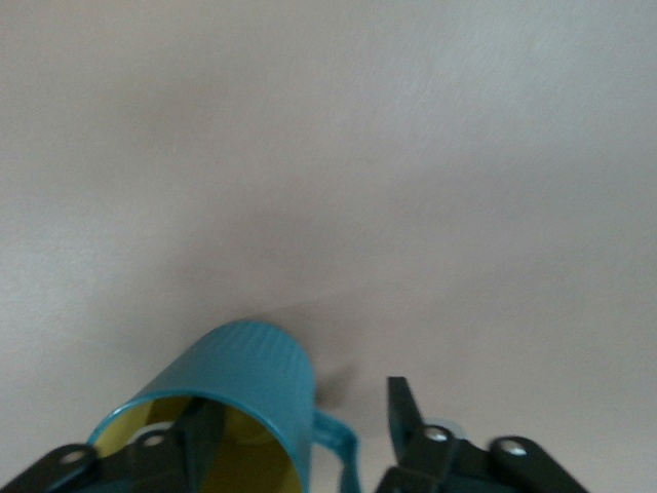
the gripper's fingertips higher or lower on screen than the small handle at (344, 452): higher
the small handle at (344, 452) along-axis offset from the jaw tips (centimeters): 3.6
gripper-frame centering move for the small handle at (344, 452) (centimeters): right 1.8, down 5.1
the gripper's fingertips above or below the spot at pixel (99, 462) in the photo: above
